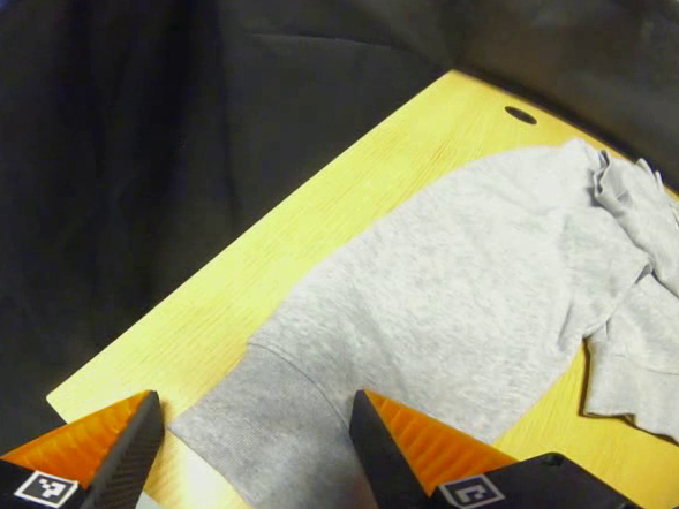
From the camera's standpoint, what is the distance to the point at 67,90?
26.9cm

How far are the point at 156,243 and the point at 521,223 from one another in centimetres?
58.0

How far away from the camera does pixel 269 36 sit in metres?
0.509

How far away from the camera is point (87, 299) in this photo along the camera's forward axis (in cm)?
49.0

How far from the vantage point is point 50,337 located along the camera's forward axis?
0.440 meters

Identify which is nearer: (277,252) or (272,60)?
(277,252)

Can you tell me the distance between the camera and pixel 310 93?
0.595 metres

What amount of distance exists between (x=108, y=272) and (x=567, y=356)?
0.614 m

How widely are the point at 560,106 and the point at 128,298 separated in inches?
34.72

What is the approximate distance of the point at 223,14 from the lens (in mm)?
467

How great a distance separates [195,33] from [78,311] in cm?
54.8

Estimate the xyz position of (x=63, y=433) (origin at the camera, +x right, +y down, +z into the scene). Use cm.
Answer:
(-8.5, 6.9, 8.2)

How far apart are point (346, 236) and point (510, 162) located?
22.2 cm

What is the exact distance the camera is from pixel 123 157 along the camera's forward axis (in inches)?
17.00

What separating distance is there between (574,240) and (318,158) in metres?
0.529

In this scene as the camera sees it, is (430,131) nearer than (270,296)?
No

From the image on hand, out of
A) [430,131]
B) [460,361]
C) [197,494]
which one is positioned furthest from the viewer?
[430,131]

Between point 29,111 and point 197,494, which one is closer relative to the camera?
point 197,494

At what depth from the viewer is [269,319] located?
18.2 centimetres

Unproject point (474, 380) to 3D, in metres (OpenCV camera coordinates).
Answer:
(0.075, 0.075, 0.179)

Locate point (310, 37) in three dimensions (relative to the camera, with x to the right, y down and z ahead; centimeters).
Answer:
(-2.8, -40.7, 51.3)

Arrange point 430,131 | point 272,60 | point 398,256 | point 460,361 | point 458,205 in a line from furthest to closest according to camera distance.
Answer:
point 272,60
point 430,131
point 458,205
point 398,256
point 460,361

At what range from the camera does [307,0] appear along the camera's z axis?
46.0cm
